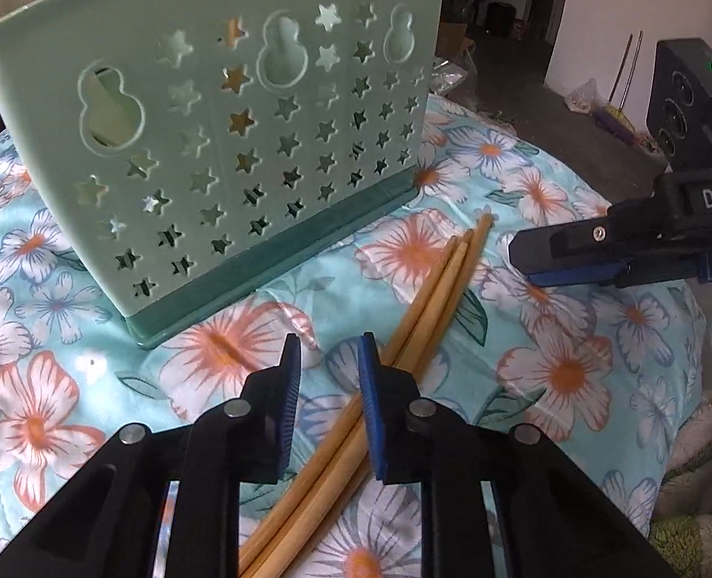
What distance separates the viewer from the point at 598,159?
137.4 centimetres

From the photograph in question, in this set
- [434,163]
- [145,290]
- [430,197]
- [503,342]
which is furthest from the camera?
[434,163]

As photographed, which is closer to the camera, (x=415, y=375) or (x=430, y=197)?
(x=415, y=375)

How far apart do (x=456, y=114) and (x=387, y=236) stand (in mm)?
178

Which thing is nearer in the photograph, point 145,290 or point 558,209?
point 145,290

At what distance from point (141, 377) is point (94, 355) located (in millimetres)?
29

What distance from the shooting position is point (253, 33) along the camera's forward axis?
0.08m

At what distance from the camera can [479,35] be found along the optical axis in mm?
2952

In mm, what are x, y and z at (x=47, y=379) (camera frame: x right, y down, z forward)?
(-140, 47, 108)

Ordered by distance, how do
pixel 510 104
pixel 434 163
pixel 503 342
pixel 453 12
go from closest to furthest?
pixel 503 342, pixel 434 163, pixel 510 104, pixel 453 12

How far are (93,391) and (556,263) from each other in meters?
0.20

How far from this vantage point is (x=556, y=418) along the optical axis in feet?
0.42

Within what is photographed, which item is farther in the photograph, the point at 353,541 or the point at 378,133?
the point at 378,133

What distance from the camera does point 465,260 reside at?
0.18 m

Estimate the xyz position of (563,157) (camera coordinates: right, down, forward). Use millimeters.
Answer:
(974, -581, 1303)

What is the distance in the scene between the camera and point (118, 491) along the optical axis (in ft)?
0.15

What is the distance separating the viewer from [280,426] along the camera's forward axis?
77mm

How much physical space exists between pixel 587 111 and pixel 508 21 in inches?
96.52

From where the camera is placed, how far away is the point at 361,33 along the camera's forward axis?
0.351ft

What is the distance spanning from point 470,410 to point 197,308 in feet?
0.41

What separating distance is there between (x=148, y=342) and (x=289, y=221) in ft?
0.28

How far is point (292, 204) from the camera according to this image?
152 mm

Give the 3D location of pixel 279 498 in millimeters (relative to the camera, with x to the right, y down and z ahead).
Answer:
(-25, 76, 105)
